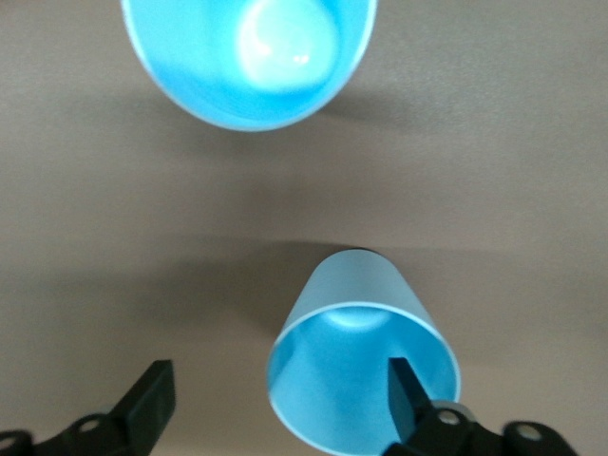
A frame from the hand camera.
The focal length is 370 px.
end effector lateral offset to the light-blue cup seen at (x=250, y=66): 2 cm to the left
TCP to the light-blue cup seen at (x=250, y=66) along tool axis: 4 cm
